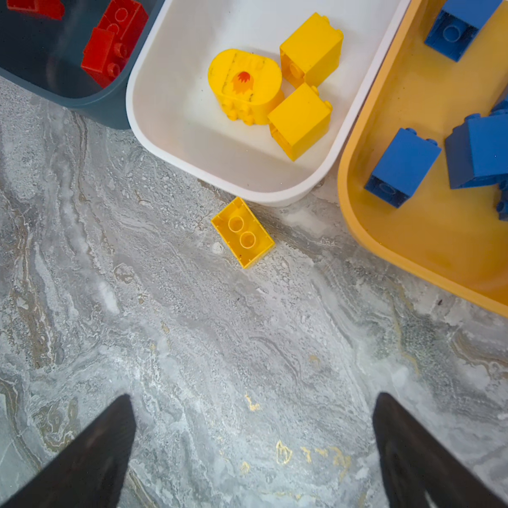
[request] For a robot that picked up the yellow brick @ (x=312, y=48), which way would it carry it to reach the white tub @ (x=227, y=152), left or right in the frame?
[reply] Left.
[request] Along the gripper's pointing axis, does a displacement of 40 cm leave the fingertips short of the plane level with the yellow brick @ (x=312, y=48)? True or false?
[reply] False.
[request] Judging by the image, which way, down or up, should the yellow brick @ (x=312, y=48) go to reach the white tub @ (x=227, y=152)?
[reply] Down.
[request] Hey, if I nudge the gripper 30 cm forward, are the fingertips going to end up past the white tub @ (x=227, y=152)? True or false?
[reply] True.
